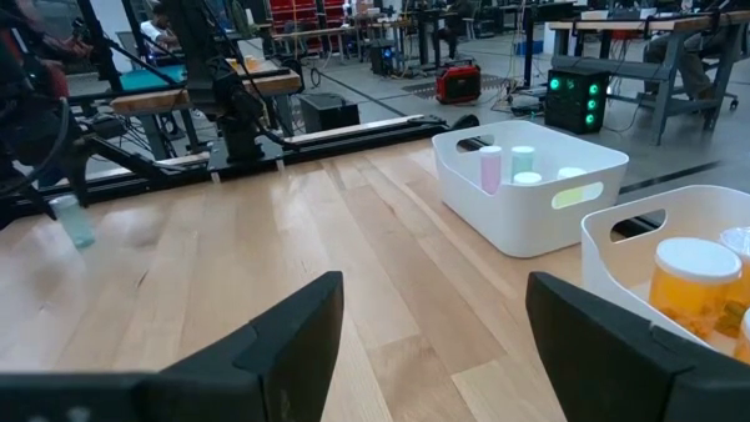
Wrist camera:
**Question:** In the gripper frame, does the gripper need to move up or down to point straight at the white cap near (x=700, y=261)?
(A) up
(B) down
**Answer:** B

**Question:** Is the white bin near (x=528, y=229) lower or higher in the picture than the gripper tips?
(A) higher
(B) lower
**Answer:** A

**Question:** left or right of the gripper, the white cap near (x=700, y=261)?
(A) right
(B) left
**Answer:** A

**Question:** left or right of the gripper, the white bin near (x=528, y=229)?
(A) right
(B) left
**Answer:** A

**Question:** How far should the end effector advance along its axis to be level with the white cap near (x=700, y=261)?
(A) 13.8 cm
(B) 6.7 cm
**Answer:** A

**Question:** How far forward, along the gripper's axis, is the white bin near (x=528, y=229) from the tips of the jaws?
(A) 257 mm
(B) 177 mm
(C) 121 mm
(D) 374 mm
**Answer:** A

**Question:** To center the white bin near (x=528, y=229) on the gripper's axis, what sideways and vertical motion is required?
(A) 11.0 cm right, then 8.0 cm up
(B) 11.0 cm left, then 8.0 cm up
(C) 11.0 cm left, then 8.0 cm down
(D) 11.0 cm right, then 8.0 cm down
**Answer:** D

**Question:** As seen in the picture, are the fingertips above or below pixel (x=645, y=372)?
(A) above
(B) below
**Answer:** A

